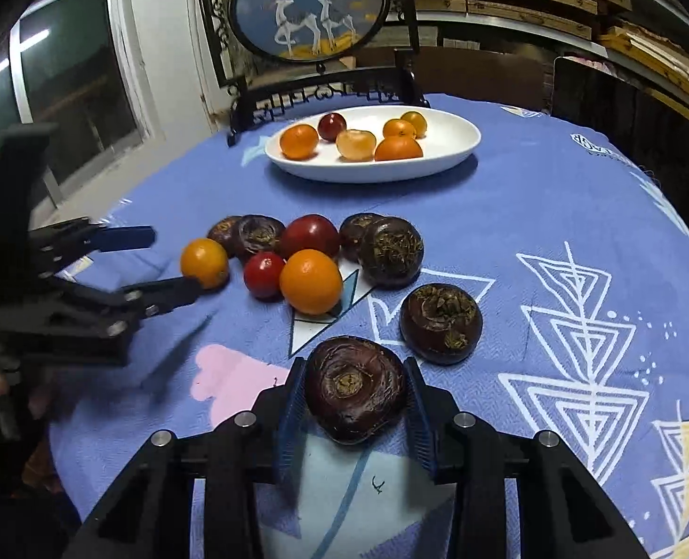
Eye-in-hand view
- What's the distance from my viewpoint to the dark brown chestnut at x=355, y=388? (Unit: cm)
- 10.4 centimetres
- More than 200 centimetres between the camera and pixel x=428, y=72?
- no
- Is the distance from the camera to pixel x=476, y=362 greater than the distance to pixel x=263, y=338?
- no
- Determine whether pixel x=369, y=342 is positioned farther from the camera than pixel x=324, y=296.
- no
- For this image, is pixel x=162, y=217 less than 17 centimetres away from the camera?
- no
